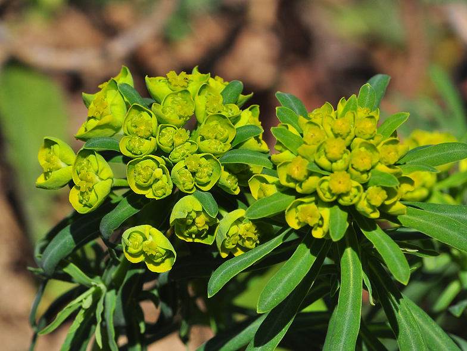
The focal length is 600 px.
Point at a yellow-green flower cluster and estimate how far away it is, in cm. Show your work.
Position in the image: (336, 166)
Endpoints: (250, 179), (406, 153)
Span in the image = sqrt((406 - 250)^2 + (179 - 153)^2) = 158 px
Physical span: about 3.2 cm
Depth = focal length * physical span / span in the image = 600 * 3.2 / 158 = 12.2 cm
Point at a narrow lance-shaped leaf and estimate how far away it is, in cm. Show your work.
Position in the image: (397, 310)
Endpoints: (371, 260), (417, 350)
Span in the image = sqrt((417 - 371)^2 + (350 - 260)^2) = 101 px
Physical span: about 2.2 cm
Depth = focal length * physical span / span in the image = 600 * 2.2 / 101 = 13.1 cm
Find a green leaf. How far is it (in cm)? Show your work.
Position in the image: (348, 295)
Endpoints: (344, 350), (351, 228)
Span in the image = sqrt((351 - 344)^2 + (350 - 228)^2) = 122 px
Physical span: about 2.6 cm
Depth = focal length * physical span / span in the image = 600 * 2.6 / 122 = 12.8 cm
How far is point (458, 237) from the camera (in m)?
0.12
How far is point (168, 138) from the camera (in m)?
0.13
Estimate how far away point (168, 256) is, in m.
0.13
